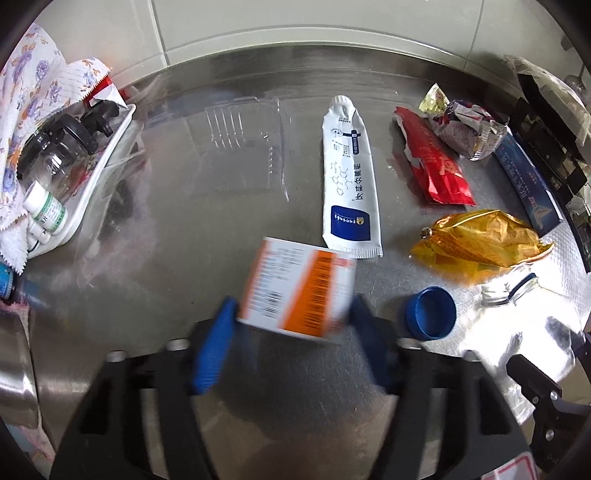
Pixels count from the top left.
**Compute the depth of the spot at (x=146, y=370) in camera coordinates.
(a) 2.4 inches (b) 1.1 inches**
(a) 2.4 inches

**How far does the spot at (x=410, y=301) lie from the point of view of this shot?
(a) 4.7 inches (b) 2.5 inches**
(a) 4.7 inches

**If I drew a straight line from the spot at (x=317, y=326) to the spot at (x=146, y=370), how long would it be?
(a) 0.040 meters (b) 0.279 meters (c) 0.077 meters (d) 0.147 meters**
(c) 0.077 meters

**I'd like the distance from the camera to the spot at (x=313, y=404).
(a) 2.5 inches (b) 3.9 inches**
(b) 3.9 inches

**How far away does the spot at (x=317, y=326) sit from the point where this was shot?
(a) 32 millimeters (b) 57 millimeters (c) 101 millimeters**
(c) 101 millimeters

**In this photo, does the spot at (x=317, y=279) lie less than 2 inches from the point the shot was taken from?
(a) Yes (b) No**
(b) No

